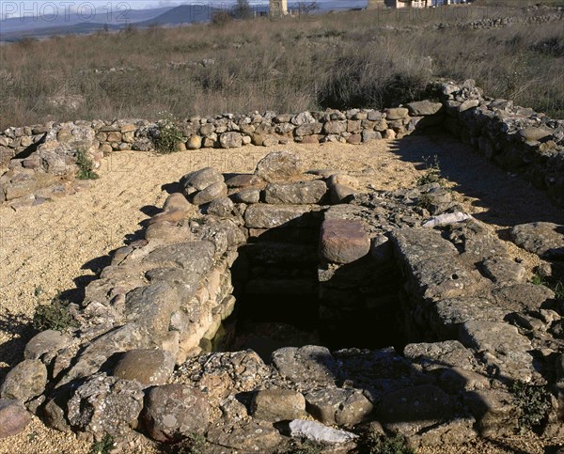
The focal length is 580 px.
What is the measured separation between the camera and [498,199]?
23.6 feet

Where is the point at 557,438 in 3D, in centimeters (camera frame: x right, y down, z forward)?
(157, 120, 331)

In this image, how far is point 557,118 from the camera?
9.83m

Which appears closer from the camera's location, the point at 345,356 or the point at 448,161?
the point at 345,356

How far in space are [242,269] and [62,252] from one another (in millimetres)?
2051

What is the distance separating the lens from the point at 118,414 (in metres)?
3.56

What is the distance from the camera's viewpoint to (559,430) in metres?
3.33

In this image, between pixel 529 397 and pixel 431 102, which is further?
pixel 431 102

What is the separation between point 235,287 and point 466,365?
11.6 feet

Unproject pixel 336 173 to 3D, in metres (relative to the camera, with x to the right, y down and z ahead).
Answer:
(0.73, -0.72, 7.83)

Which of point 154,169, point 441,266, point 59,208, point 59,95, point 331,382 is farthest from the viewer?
point 59,95

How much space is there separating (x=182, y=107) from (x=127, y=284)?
26.6 feet

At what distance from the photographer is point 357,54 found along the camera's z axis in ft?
45.9

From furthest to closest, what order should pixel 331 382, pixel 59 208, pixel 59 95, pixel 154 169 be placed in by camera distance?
pixel 59 95
pixel 154 169
pixel 59 208
pixel 331 382

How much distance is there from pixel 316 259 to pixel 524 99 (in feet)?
21.0

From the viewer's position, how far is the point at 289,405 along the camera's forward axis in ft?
11.5

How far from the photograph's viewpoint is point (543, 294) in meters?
4.62

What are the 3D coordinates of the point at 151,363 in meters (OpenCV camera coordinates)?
(-0.86, 0.90, 3.88)

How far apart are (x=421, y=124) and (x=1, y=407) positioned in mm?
8603

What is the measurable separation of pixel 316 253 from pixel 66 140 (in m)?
5.33

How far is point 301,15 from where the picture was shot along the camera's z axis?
2897 centimetres

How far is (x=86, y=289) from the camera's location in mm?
5020
